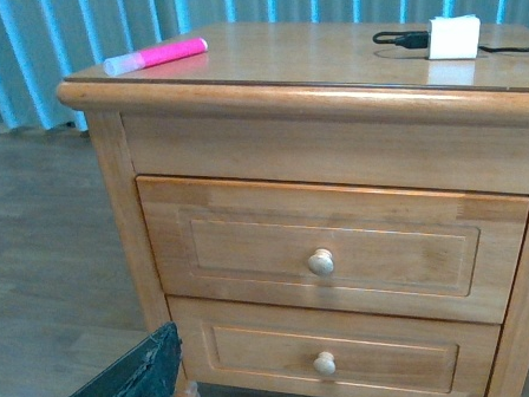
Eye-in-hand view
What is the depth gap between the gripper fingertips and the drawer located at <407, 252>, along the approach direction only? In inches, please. 12.0 in.
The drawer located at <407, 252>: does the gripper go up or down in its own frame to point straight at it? Down.
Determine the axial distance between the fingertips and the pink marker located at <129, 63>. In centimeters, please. 37.7 cm.
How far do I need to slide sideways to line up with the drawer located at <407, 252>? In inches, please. Right by 2.8 in.
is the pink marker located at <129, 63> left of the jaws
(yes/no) Yes.
